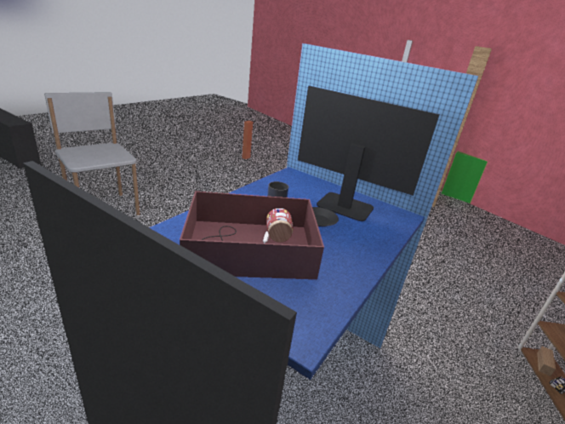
How do the jar located at <279, 225> and the monitor located at <363, 145> compare, which is closer to the camera?
The jar.

How far does the plate located at <324, 216> lie from the point of view of this shot? In metres, please.
About 1.41 metres.

how far apart the plate located at <324, 216> and the monitor located at <363, 145>
In metres, please.
About 0.32 metres.

I wonder if the point at <301, 173> is further away from the camera than the point at <322, 220>. Write 1 for yes and 0 for no.
1

